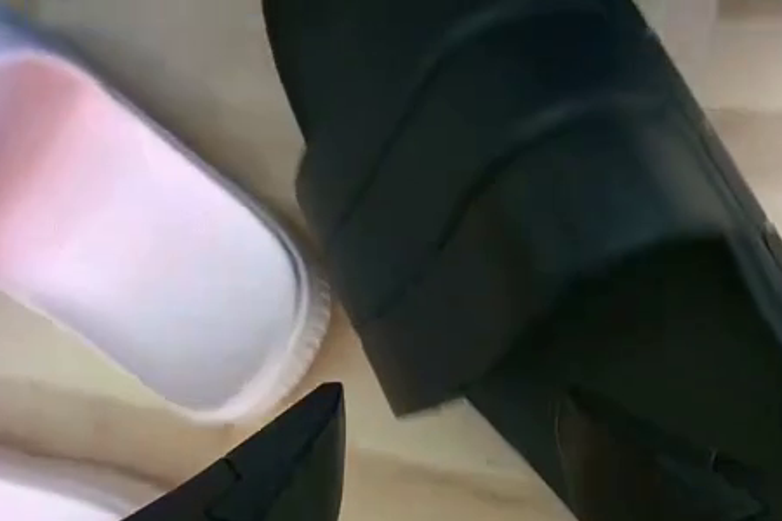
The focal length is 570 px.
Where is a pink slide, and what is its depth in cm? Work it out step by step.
Location: (37, 198)
Opposite edges: (30, 305), (131, 106)
Size in the image = √((131 - 30)² + (305 - 106)²) = 223 px
True size ≈ 9.2 cm
Distance = focal length · true size / size in the image = 570 · 9.2 / 223 = 23.5 cm
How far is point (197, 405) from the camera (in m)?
0.203
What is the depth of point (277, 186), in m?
0.224
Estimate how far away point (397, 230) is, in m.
0.128
